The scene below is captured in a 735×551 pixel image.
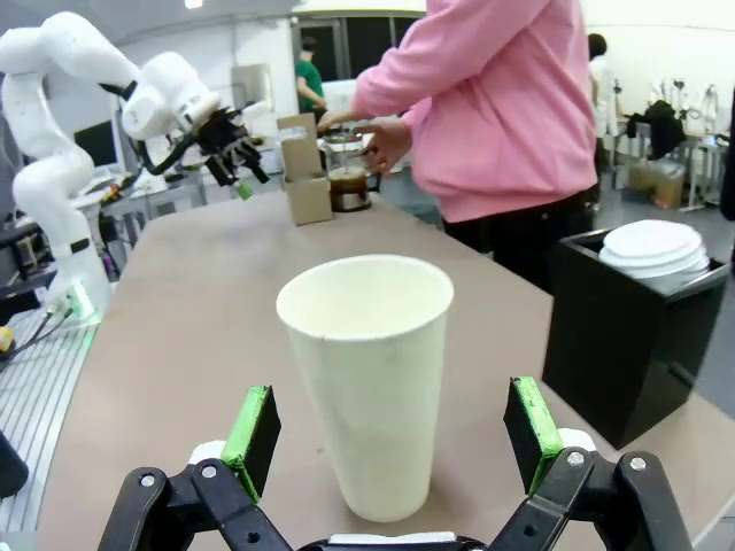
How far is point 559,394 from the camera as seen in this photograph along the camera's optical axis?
339 mm

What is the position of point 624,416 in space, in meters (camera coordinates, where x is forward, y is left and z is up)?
(0.260, -0.190, -0.098)

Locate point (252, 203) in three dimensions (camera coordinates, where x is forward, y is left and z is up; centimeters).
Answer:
(107.0, 30.5, 21.4)

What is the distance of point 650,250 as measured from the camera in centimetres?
25.0

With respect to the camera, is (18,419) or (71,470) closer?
(71,470)

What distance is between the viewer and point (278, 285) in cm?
60.5

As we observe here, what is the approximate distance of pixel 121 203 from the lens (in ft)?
6.779

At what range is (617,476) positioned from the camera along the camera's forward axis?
0.079m

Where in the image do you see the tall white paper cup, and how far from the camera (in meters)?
(365, 346), 0.172 meters

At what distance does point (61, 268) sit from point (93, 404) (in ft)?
2.068

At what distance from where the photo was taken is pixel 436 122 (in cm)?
67.8

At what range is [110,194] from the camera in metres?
2.164

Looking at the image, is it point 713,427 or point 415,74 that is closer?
point 713,427

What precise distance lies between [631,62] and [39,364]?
7892mm

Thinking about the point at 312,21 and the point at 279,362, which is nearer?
the point at 279,362

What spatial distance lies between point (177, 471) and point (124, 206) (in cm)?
223.7

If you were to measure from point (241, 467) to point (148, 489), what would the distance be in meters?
0.025

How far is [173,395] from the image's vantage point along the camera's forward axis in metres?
0.391
